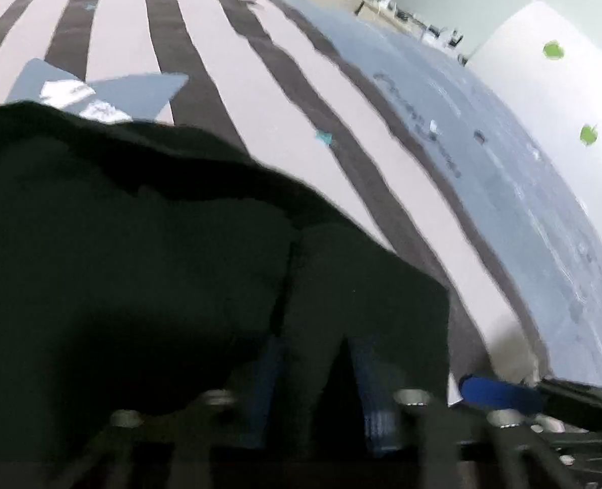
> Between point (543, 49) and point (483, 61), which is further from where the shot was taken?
point (483, 61)
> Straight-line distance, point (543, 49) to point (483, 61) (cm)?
approximately 29.4 cm
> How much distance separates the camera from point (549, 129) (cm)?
approximately 86.4 cm
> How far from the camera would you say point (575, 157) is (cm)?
approximately 80.3 cm
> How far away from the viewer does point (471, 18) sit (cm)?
approximately 97.3 cm
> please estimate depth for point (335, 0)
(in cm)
approximately 105.2 cm
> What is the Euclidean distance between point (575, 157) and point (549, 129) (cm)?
approximately 15.2 cm
